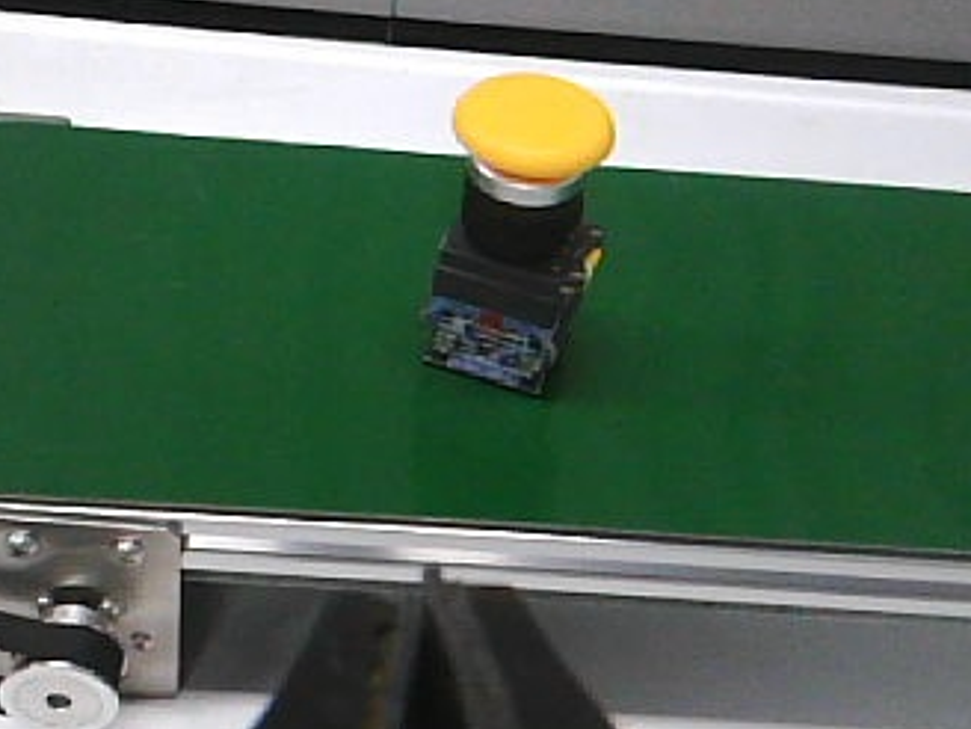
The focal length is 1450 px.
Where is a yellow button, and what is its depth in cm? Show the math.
Location: (531, 125)
Endpoints: (454, 128), (614, 128)
Apparent size = 614 - 454 = 160 px
True size ~ 3.7 cm
Distance from the camera = focal length * true size / apparent size = 1450 * 3.7 / 160 = 33.5 cm
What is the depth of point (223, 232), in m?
0.416
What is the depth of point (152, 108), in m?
0.578
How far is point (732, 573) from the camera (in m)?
0.349
